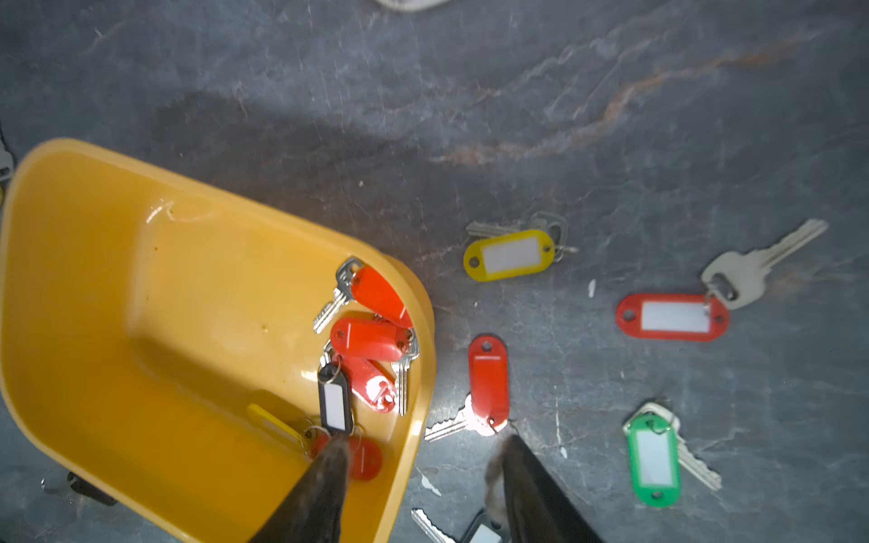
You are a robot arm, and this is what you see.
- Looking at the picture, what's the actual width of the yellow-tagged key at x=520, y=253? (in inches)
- 0.9 inches
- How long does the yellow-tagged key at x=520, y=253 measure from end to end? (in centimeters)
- 5.0 centimeters
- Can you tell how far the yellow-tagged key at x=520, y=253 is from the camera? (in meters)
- 0.167 meters
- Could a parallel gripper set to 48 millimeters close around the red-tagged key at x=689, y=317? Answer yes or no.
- Yes
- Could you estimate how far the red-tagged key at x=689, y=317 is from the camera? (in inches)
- 6.0 inches
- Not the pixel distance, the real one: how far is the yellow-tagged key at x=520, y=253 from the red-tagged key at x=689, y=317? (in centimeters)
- 8.8 centimeters
